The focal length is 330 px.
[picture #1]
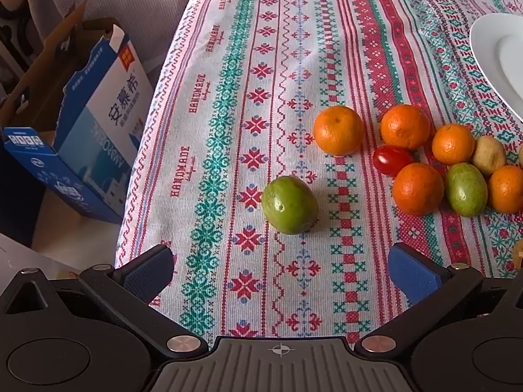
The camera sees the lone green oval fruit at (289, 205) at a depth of 0.176 m.
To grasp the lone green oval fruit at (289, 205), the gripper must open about 0.029 m.
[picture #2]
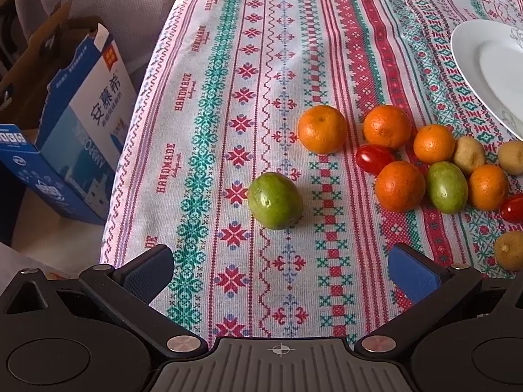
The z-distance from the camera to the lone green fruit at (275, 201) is 0.179 m.
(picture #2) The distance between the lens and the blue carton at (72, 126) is 0.403 m.
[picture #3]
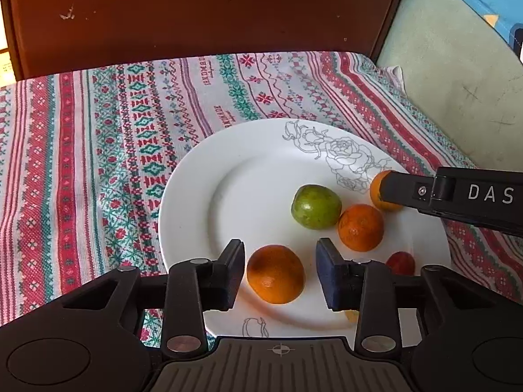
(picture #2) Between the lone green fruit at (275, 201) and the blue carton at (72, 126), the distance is 0.378 m.
